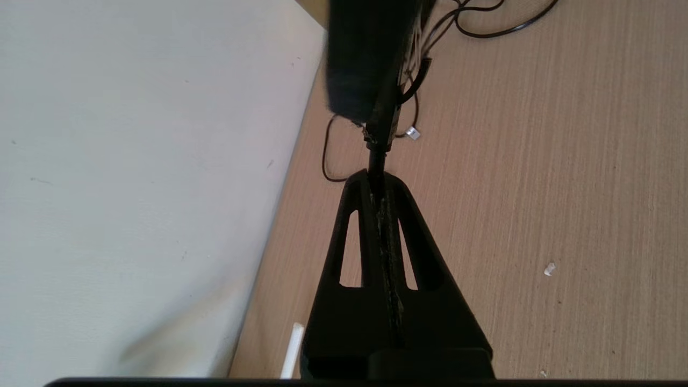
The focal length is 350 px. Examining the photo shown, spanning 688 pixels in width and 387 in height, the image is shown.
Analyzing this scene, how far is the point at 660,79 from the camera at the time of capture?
28.0 centimetres

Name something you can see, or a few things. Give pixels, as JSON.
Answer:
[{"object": "black ethernet cable", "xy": [377, 162]}]

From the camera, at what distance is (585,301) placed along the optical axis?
266 millimetres

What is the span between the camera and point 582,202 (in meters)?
0.29

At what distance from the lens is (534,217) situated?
30.7 cm

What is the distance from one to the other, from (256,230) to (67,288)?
225 millimetres

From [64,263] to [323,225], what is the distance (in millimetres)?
281

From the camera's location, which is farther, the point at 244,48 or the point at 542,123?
the point at 244,48

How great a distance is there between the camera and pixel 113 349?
15.25 inches

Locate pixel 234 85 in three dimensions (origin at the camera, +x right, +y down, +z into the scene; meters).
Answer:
(-0.148, -0.158, 0.483)

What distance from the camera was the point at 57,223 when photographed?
35.1cm

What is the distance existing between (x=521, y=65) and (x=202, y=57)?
14.91 inches

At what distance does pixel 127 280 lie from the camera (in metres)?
0.40

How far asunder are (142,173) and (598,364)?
1.529ft

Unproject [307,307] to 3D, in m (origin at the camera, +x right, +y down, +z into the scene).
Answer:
(-0.044, 0.134, 0.439)

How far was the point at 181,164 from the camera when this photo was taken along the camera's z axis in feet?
1.43

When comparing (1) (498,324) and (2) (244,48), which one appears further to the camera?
(2) (244,48)

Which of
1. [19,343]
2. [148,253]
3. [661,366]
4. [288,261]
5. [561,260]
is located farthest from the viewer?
[288,261]
